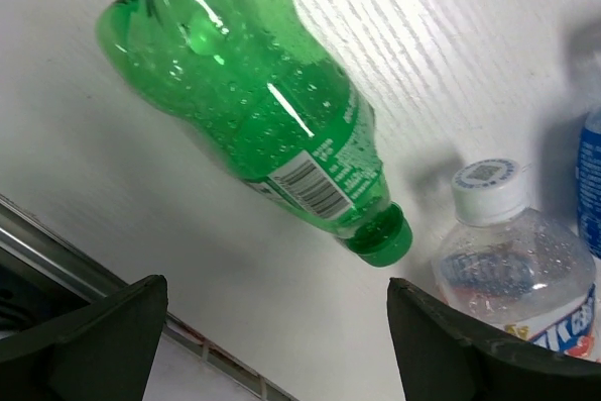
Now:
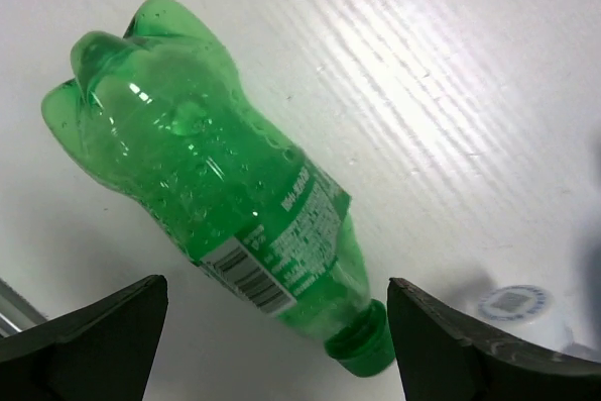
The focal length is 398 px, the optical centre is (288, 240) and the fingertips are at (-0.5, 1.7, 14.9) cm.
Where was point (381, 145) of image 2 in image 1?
[371, 26]
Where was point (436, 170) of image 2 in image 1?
[420, 52]
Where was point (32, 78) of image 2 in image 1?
out of view
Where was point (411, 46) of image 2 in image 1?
out of view
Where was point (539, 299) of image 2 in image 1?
[509, 168]
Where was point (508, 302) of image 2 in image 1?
[482, 173]
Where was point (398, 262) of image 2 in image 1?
[382, 144]
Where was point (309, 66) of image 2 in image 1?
out of view
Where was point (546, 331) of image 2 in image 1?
[512, 195]
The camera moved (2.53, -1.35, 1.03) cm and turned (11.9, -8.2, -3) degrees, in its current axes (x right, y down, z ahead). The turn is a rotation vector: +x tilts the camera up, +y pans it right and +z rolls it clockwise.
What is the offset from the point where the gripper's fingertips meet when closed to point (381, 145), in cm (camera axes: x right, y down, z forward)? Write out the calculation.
Same point in image 1: (371, 26)
Lens distortion: small
Corrected for the turn = (371, 26) rotated by (-11.9, 8.2, 3) degrees = (432, 123)
Disparity in x = 432 - 381 = 51 px
Pixels from centre = 432 - 288 = 144 px
Depth = (focal length × move right - pixels from centre × move ahead) / disparity = (398 × 2.53 - 144 × 1.03) / 51 = (1006.94 - 148.32) / 51 = 858.62 / 51 = 16.8 cm
Right of the camera = (x - centre x) × depth / focal length = (381 - 288) × 16.8 / 398 = 3.9 cm
Down from the camera = (y - centre y) × depth / focal length = (145 - 240) × 16.8 / 398 = -4.0 cm
Offset = (right, down, depth) - fingertips = (3.9, -4.0, 16.8) - (-0.5, 1.7, 14.9) = (4.4, -5.7, 1.9) cm
Between the fingers? no
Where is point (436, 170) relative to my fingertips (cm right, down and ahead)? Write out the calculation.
Same point in image 1: (420, 52)
Lens distortion: small
Corrected for the turn = (420, 52) rotated by (-11.9, 8.2, 3) degrees = (482, 146)
Disparity in x = 482 - 436 = 46 px
Pixels from centre = 482 - 288 = 194 px
Depth = (focal length × move right - pixels from centre × move ahead) / disparity = (398 × 2.53 - 194 × 1.03) / 46 = (1006.94 - 199.82) / 46 = 807.12 / 46 = 17.5 cm
Right of the camera = (x - centre x) × depth / focal length = (436 - 288) × 17.5 / 398 = 6.5 cm
Down from the camera = (y - centre y) × depth / focal length = (170 - 240) × 17.5 / 398 = -3.1 cm
Offset = (right, down, depth) - fingertips = (6.5, -3.1, 17.5) - (-0.5, 1.7, 14.9) = (7.0, -4.8, 2.6) cm
Between the fingers? no
